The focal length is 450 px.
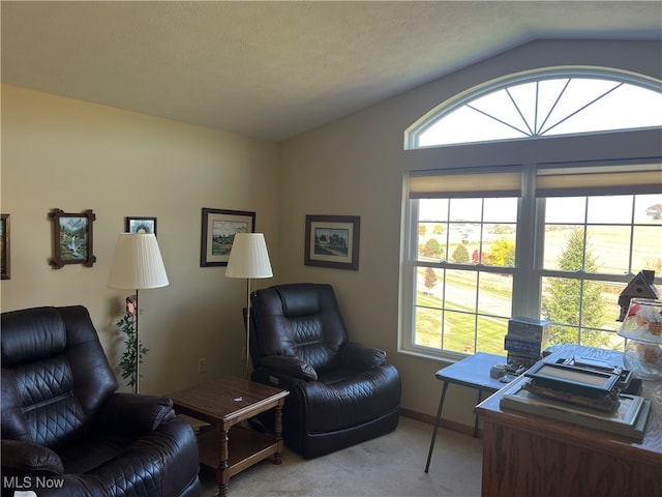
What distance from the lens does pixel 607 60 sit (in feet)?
9.58

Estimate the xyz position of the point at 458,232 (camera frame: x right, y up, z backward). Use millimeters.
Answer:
(1014, 127, -3592)

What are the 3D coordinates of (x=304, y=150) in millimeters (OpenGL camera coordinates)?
(-252, 935, -4328)

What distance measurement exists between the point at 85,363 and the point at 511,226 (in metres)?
2.95

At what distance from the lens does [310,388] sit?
3010 millimetres

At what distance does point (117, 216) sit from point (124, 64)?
106 cm

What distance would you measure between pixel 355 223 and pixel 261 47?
5.77 feet

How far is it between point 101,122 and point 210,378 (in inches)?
87.0

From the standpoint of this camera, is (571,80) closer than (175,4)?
No

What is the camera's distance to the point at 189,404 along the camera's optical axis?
272 cm

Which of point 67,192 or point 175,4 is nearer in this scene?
point 175,4

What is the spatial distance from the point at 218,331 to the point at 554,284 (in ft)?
8.95

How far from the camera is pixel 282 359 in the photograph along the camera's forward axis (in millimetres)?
3248

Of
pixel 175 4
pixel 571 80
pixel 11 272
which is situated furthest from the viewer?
pixel 571 80

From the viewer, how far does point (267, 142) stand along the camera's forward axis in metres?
4.36

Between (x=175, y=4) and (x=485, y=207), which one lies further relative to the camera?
(x=485, y=207)

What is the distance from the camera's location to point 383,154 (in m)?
3.84

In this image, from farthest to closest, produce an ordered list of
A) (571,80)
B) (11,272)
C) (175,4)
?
(571,80)
(11,272)
(175,4)

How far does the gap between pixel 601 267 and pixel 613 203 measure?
431 millimetres

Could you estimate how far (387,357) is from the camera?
3.86 m

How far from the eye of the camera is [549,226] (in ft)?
10.5

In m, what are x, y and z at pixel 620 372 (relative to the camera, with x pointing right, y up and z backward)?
(0.97, -0.41, -1.51)

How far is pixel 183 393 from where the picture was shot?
2.88 metres
